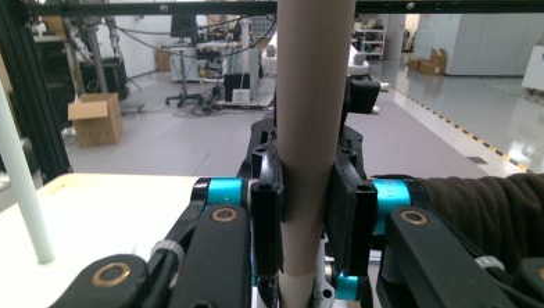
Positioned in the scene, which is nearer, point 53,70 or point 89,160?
point 89,160

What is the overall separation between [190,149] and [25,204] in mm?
2057

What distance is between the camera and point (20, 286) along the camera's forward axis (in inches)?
13.47

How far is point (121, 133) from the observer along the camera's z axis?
2.615 metres

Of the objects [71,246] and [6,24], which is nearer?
[71,246]

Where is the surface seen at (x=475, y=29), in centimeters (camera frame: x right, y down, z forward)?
(293.0, -179.1, 430.5)

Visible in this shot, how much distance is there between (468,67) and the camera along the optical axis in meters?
4.508

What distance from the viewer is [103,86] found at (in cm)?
324.3

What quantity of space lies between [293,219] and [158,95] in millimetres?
4360

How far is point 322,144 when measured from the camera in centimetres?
8.5

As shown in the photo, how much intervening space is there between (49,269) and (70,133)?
9.072ft

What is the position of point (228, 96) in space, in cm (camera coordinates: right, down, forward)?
(-50.4, -66.3, 347.4)

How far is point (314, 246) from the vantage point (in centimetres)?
10.6

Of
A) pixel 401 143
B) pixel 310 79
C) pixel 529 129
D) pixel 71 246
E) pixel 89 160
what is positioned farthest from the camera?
pixel 529 129

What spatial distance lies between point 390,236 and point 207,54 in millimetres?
4156

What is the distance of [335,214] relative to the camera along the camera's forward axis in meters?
0.087

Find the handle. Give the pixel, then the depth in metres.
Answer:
(314,126), 0.083 metres

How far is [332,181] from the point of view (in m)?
0.092
